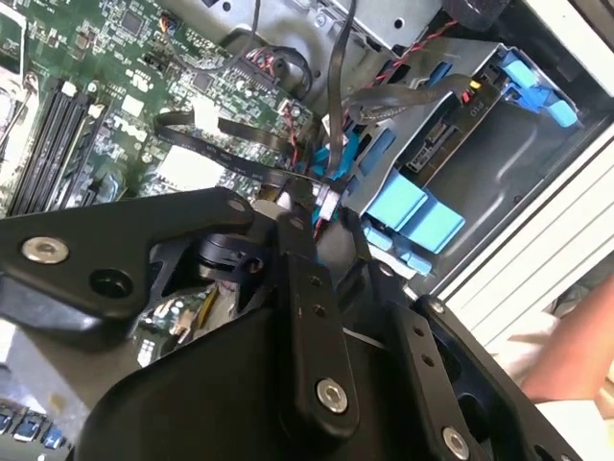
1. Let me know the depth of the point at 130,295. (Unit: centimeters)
6.7 cm
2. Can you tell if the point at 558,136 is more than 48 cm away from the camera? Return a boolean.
false
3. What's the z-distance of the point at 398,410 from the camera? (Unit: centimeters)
7.5 cm
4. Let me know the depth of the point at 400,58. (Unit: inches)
8.7 in
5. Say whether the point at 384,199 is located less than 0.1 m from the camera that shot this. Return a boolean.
false
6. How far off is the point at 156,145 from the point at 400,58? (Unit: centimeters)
19.8 cm
